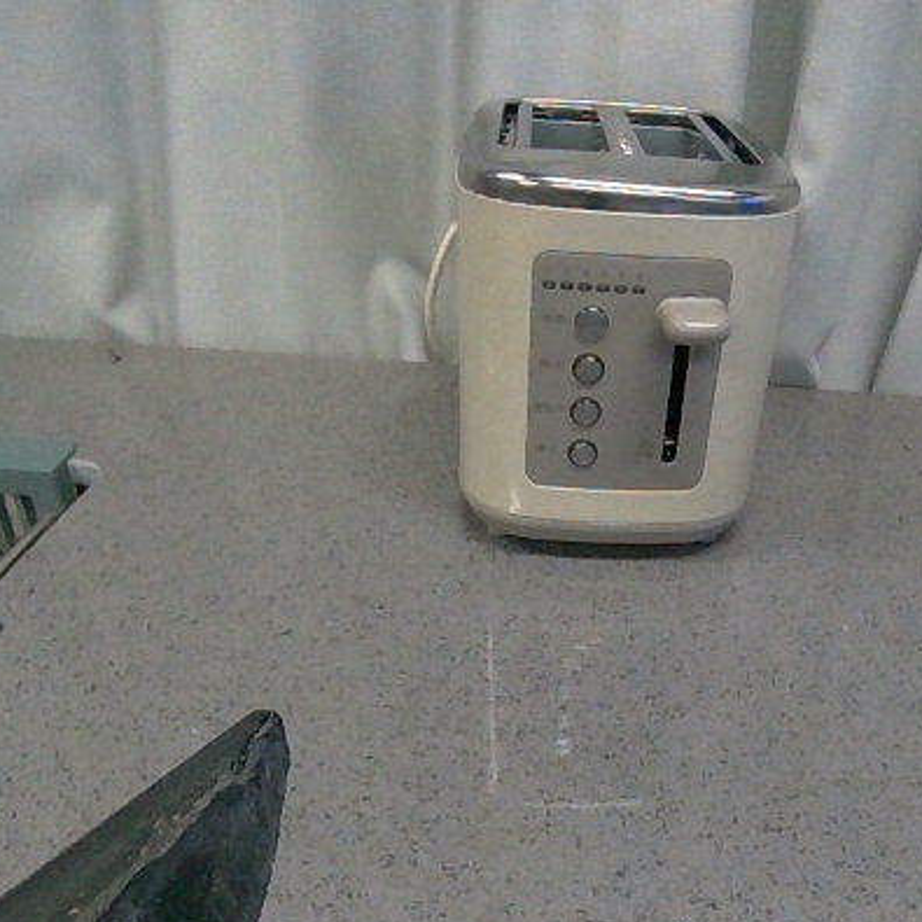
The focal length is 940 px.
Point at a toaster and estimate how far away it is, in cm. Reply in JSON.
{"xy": [629, 227], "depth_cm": 38.8}
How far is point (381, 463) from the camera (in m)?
0.567
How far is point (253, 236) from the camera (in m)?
0.656
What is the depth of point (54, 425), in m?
0.588
